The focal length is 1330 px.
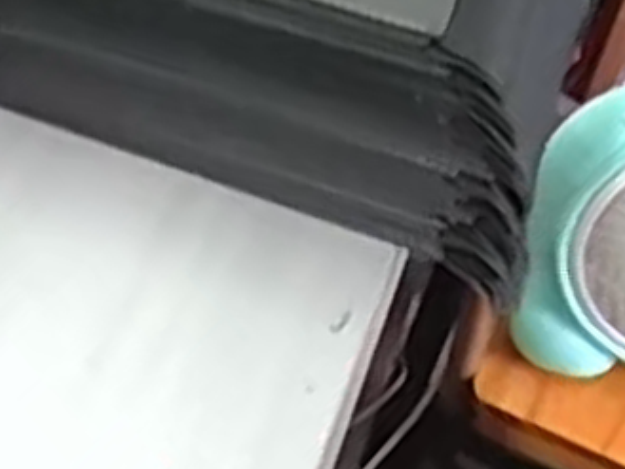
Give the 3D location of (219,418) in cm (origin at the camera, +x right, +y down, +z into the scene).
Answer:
(-3.5, 6.9, 50.2)

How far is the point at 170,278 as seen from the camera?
53.4 centimetres

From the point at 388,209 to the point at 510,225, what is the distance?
0.050m

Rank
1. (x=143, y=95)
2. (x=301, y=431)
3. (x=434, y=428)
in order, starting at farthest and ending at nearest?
(x=434, y=428)
(x=143, y=95)
(x=301, y=431)

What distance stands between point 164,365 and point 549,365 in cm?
43.7

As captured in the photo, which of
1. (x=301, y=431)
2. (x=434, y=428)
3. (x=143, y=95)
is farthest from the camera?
(x=434, y=428)

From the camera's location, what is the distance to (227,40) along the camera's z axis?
0.528 m

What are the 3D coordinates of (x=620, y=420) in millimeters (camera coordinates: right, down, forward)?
(197, 119, 881)

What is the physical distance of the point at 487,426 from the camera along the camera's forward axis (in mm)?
894

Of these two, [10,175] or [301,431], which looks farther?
[10,175]

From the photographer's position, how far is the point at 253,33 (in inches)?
20.56

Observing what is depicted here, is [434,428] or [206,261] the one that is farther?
[434,428]

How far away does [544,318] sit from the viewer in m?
0.876

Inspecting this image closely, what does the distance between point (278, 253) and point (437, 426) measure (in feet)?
1.327

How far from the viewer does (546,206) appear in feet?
2.740

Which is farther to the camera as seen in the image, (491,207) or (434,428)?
(434,428)

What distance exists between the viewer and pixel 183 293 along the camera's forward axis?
529 millimetres

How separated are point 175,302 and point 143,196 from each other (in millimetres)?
57

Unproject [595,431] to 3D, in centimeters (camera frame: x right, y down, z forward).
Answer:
(18.0, 12.6, 87.7)

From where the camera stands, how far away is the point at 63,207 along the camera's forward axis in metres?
0.552

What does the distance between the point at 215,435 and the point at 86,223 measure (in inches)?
4.30

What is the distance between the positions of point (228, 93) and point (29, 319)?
0.401 ft

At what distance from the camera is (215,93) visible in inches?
21.54
